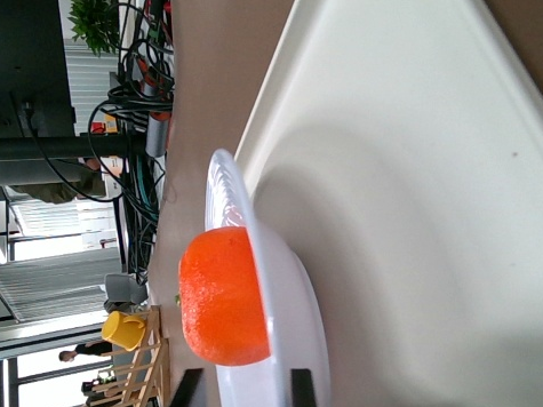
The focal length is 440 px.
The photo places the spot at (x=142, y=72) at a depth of 694 millimetres.
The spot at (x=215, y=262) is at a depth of 217 millimetres.
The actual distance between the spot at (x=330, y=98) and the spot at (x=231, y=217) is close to 86 millimetres.
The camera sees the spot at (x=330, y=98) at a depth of 203 millimetres.
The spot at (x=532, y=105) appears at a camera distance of 110 millimetres.
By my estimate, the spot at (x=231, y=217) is 247 millimetres from the camera.
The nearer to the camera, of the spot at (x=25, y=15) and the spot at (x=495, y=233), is the spot at (x=495, y=233).
